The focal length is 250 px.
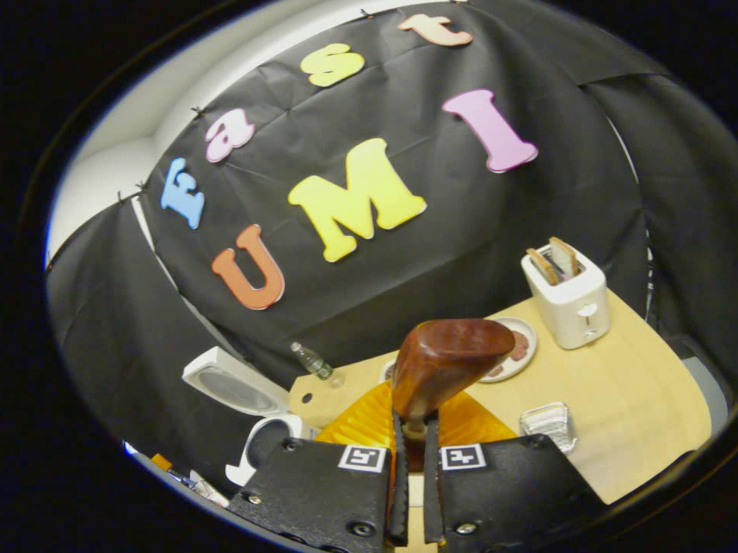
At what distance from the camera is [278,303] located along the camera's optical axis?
0.885 meters

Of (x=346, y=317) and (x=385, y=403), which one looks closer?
(x=385, y=403)

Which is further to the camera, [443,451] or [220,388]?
[220,388]

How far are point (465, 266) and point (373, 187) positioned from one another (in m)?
0.392

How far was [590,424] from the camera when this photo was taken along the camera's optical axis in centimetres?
20.2

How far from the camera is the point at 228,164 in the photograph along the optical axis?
73.2cm

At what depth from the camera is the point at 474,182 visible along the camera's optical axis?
0.618 m

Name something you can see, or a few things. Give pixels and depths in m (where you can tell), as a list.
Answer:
- table (639, 399)
- toaster (566, 296): 0.329 m
- small clear container (546, 422)

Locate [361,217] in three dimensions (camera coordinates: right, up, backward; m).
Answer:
(-0.026, 0.203, -0.738)

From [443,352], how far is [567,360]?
1.693 ft

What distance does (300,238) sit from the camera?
2.594 feet

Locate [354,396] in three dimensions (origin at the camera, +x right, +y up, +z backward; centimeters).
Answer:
(-6.1, -41.7, -68.2)

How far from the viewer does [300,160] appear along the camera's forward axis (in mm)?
705

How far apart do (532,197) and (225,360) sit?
0.915 meters

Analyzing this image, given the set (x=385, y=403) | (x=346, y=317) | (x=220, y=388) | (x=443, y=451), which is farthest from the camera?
(x=346, y=317)

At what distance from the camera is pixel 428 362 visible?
0.208 feet

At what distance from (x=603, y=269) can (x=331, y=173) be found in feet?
3.354

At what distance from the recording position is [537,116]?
1.558ft
